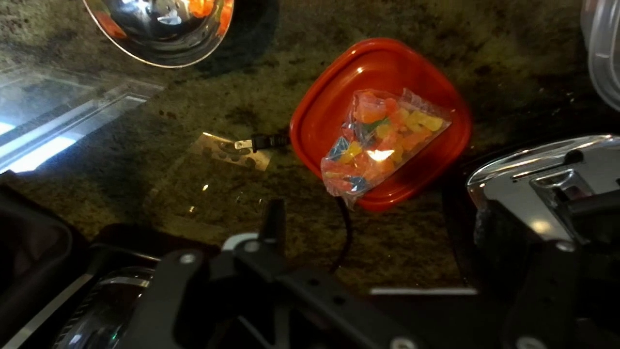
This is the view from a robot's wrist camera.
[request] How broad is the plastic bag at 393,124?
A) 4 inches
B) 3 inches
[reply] B) 3 inches
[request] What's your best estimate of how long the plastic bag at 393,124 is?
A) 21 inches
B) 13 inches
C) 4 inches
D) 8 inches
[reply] C) 4 inches
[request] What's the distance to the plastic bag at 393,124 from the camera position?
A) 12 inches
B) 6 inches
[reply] A) 12 inches
